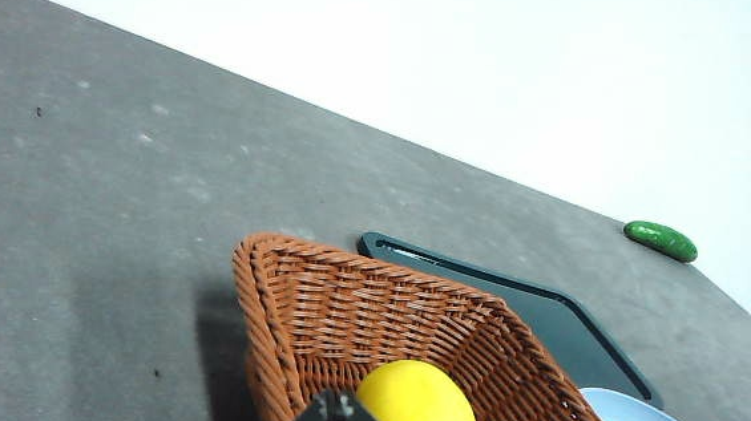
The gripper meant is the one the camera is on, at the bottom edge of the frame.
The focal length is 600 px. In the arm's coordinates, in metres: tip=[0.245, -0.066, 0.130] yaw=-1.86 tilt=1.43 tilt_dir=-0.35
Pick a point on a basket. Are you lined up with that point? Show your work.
Basket: at (339, 303)
Going straight down, the gripper lands: below the picture
Offset right in the picture ≈ 0.039 m
Offset up in the picture ≈ 0.191 m
Picture right, in the arm's axes = (cos(yaw), sin(yaw)) = (cos(-1.86), sin(-1.86)) = (-0.285, -0.958)
Picture up, in the arm's axes = (-sin(yaw), cos(yaw)) = (0.958, -0.285)
Move = offset right * picture right + offset up * picture up = 0.039 * (-0.285, -0.958) + 0.191 * (0.958, -0.285) = (0.172, -0.092) m
Target = tip + move = (0.245, -0.066) + (0.172, -0.092) = (0.417, -0.158) m
Distance to move = sqrt(0.172^2 + (-0.092)^2) = 0.195 m
Lined up (within 0.02 m)? 0.195 >= 0.02, so no
